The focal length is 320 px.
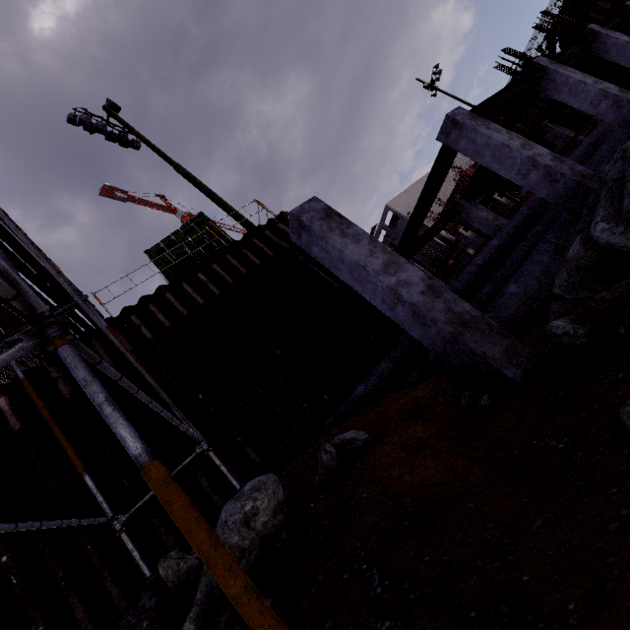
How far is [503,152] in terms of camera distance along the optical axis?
6.93 metres

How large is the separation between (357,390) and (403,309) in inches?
111

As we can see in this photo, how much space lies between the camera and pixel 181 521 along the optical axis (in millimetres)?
1345

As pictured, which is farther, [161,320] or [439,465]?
[161,320]

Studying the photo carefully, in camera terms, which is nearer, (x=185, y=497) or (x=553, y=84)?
(x=185, y=497)

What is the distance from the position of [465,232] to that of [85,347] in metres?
21.7

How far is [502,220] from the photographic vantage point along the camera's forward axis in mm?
13219

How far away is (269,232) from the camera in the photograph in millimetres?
9867

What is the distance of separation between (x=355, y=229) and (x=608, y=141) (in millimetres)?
14044

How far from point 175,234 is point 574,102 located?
13.1m

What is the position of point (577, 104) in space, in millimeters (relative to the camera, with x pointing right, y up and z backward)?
(7736, 6198, -9289)

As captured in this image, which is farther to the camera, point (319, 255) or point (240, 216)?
point (240, 216)

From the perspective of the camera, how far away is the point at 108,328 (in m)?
6.06

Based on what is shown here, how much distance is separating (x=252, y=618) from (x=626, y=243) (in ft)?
16.8

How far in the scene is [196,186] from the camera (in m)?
12.4

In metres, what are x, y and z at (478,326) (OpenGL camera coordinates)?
(2.24, -0.15, -4.30)

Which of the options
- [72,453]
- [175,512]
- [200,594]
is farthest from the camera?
[72,453]

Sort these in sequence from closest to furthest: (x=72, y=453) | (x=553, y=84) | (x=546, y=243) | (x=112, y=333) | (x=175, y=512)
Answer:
(x=175, y=512)
(x=72, y=453)
(x=112, y=333)
(x=546, y=243)
(x=553, y=84)

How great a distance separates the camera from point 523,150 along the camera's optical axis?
22.1 feet

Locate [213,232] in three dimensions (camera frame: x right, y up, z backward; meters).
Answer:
(-3.30, 2.66, -10.20)

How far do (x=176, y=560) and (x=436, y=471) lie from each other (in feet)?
10.8

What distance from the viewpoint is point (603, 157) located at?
11.4 meters

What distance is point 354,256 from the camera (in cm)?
477
